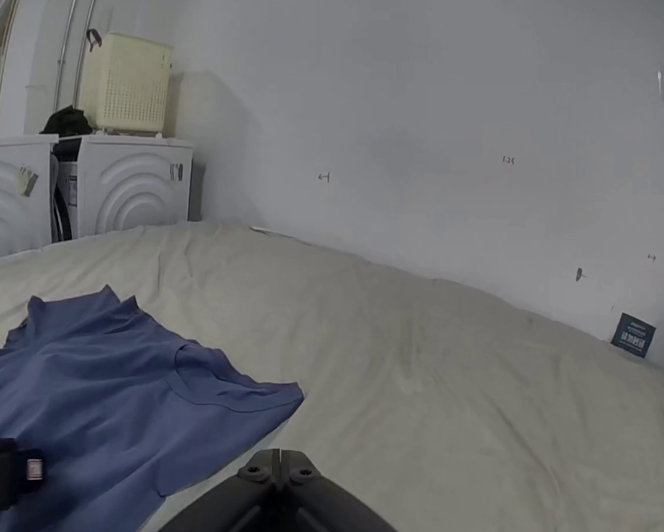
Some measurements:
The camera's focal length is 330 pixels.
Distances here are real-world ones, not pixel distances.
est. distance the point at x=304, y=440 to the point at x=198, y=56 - 178 cm
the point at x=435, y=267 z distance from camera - 114 cm
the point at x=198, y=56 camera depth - 140 cm
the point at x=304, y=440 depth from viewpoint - 30 cm
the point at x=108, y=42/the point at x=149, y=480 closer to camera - The point at x=149, y=480
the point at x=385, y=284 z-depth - 88 cm
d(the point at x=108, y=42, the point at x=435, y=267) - 159 cm
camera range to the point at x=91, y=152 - 88 cm
